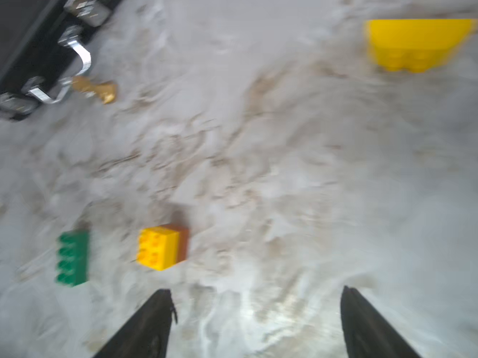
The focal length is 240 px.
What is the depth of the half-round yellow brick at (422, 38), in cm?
16.3
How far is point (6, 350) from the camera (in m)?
0.40
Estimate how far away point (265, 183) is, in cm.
23.5
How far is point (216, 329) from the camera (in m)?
0.25
